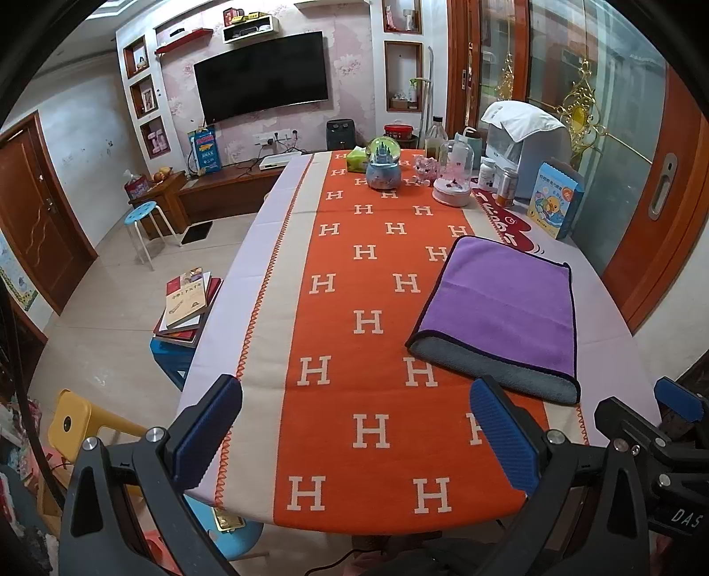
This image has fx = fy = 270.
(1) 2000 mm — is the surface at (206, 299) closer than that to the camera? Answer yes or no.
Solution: yes
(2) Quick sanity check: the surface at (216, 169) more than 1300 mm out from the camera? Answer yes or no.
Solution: yes
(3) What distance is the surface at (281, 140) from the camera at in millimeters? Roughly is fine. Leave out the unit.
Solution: 2058
